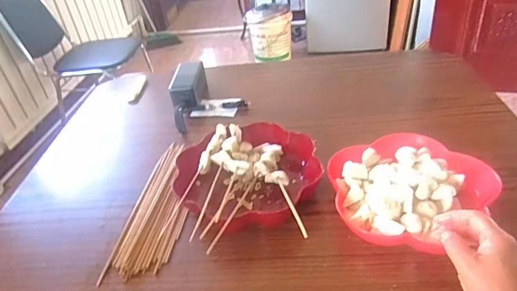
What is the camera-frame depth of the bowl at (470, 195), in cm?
52.5
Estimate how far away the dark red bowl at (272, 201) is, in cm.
56.4
